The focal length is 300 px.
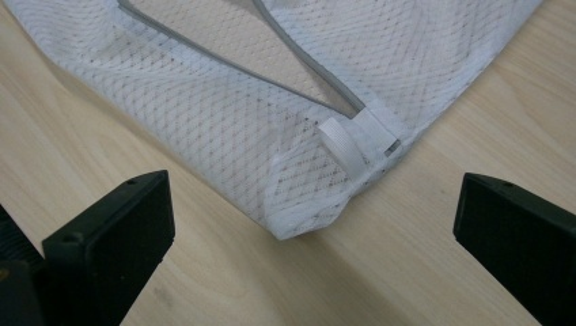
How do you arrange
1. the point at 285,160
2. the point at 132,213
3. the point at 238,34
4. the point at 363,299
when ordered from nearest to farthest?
the point at 132,213, the point at 363,299, the point at 285,160, the point at 238,34

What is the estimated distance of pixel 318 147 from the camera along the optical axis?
16.7 cm

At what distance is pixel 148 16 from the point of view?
0.202 metres

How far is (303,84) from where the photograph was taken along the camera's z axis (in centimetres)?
18.2

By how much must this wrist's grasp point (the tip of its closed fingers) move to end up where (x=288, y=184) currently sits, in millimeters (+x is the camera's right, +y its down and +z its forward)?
(-8, 5, 50)

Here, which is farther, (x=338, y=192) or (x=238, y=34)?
(x=238, y=34)

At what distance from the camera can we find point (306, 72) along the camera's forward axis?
0.604 feet

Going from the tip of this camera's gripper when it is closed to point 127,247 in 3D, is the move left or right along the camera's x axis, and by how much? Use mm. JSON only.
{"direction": "left", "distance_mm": 46}

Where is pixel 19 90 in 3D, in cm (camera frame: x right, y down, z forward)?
(-17.6, -4.8, 19.3)

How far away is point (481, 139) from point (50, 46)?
0.267 meters

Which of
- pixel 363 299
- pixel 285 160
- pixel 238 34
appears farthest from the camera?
pixel 238 34

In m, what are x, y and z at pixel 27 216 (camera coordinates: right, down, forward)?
(-0.147, 0.031, 0.165)

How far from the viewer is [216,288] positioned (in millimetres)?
148

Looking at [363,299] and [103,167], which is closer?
[363,299]

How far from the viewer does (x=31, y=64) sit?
0.653 ft

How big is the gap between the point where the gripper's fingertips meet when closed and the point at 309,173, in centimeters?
5.1

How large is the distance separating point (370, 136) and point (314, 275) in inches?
3.14

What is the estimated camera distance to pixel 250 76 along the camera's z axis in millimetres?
185

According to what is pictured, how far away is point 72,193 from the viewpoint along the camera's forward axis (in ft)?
0.551

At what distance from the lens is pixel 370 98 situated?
0.564 ft

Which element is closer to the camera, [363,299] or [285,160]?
[363,299]

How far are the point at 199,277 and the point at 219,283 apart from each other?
11 millimetres

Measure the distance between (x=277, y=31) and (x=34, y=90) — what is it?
0.164 m

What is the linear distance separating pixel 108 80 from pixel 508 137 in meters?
0.239

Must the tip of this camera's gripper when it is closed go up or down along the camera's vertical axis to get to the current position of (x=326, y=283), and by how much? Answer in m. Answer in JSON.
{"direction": "down", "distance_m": 0.054}

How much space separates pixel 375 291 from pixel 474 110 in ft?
0.387

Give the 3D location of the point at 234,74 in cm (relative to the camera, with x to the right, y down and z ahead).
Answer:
(-3.3, -5.6, 18.5)
